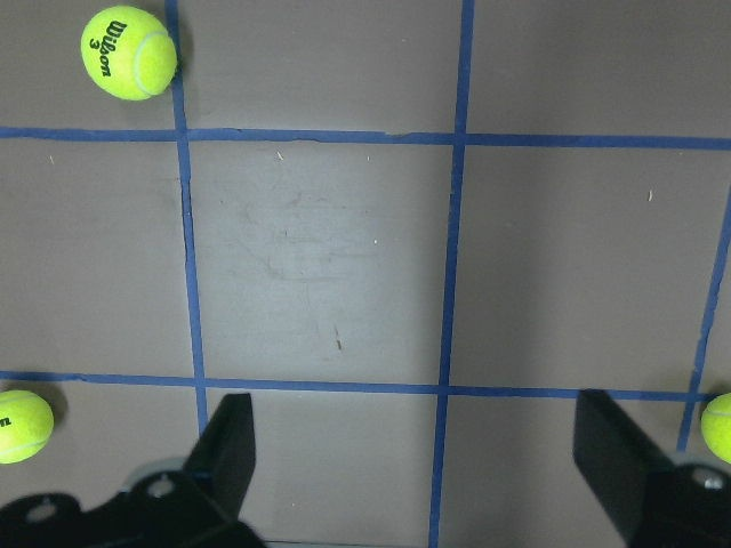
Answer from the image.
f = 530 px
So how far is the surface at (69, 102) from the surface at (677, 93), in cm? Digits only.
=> 51.5
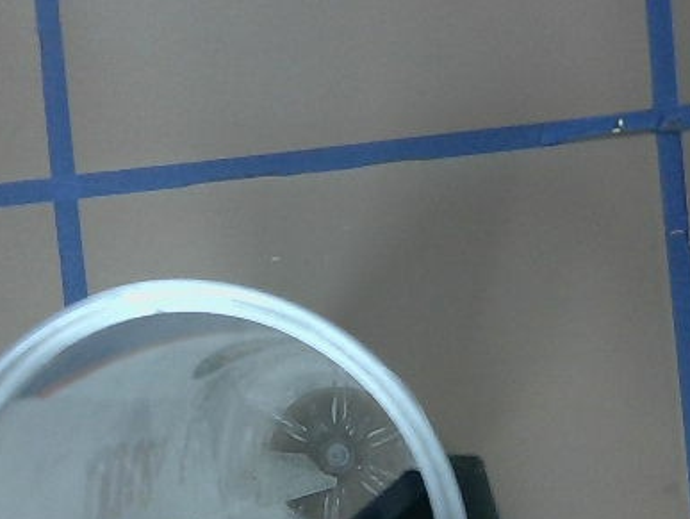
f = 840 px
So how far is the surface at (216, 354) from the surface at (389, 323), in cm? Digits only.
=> 12.5
